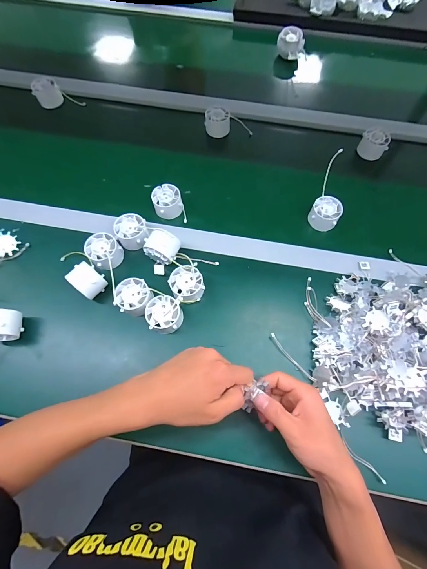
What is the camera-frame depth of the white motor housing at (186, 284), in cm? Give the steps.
Edges: (186, 265), (186, 303)
Actual span across the view: about 6.0 cm
Span in pixels = 303 - 265 = 38 px
Focal length: about 280 px
Distance = focal length * actual span / span in pixels = 280 * 6.0 / 38 = 44.2 cm
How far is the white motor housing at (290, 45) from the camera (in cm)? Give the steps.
Edges: (290, 26), (290, 60)
Actual span across the view: about 8.3 cm
Span in pixels = 60 - 26 = 34 px
Distance = focal length * actual span / span in pixels = 280 * 8.3 / 34 = 68.4 cm
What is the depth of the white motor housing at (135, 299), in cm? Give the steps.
Edges: (114, 297), (153, 297)
Actual span across the view: about 5.9 cm
Span in pixels = 153 - 114 = 39 px
Distance = focal length * actual span / span in pixels = 280 * 5.9 / 39 = 42.4 cm
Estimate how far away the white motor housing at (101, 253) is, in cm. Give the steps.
Edges: (83, 251), (123, 251)
Actual span across the view: about 6.5 cm
Span in pixels = 123 - 83 = 40 px
Distance = focal length * actual span / span in pixels = 280 * 6.5 / 40 = 45.5 cm
